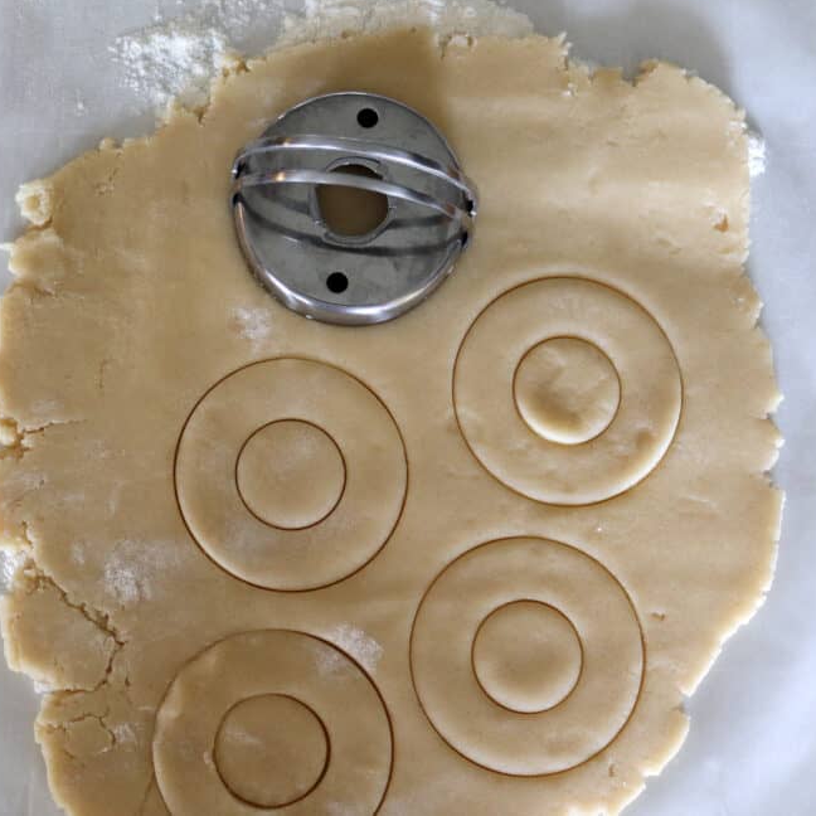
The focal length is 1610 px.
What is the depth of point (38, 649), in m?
0.473
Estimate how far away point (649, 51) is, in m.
0.499
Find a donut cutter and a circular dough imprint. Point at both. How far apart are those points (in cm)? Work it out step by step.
Donut cutter: pixel (359, 165), depth ≈ 48.3 cm
Circular dough imprint: pixel (533, 673), depth ≈ 46.2 cm
Offset in the image plane ≈ 15.6 cm
Depth offset = 48.3 − 46.2 = 2.1 cm
Straight-line distance = √(offset in the image plane² + depth offset²) = √(15.6² + 2.1²) = 15.7 cm
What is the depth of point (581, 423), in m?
0.470
